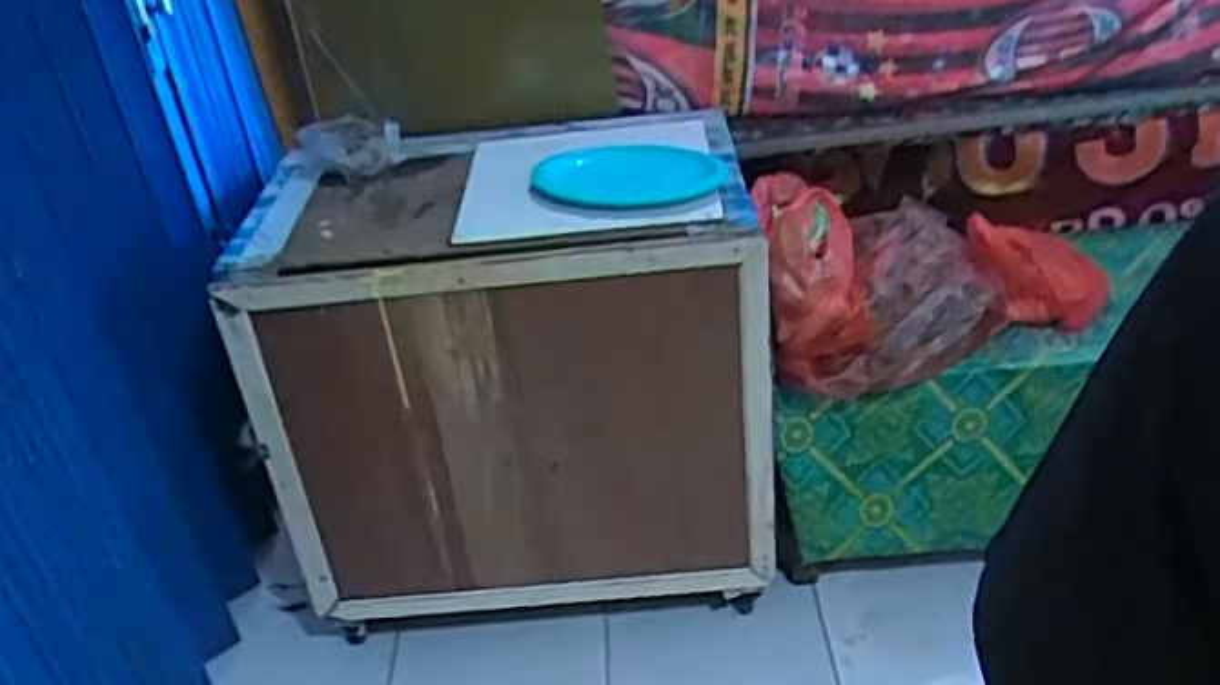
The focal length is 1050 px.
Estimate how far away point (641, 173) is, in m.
1.61
